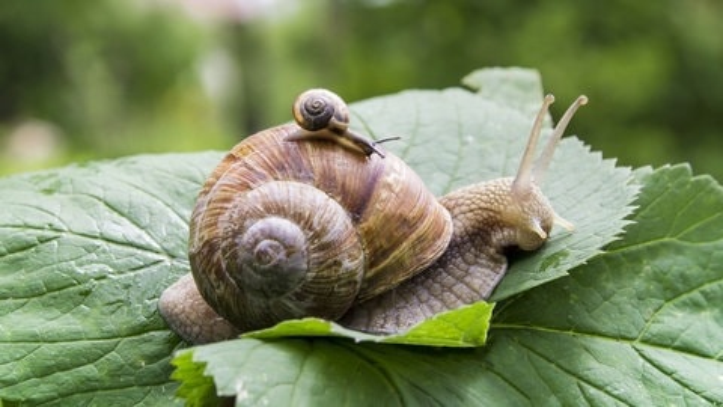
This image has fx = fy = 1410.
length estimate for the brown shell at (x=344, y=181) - 4.1 cm
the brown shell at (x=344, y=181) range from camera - 22.5 cm
